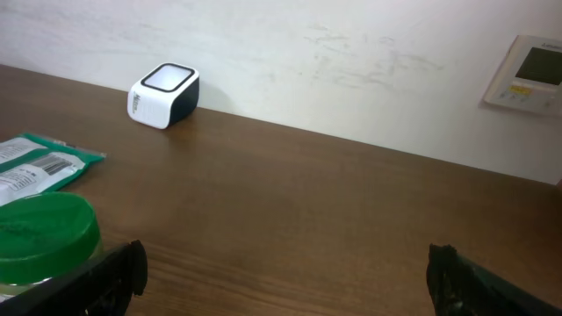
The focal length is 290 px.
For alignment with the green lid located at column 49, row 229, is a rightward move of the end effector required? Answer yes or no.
No.
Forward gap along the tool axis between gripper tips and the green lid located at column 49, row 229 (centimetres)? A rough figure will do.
8 centimetres.
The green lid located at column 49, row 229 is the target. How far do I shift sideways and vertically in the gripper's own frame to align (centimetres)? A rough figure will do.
16 centimetres left, 5 centimetres down.
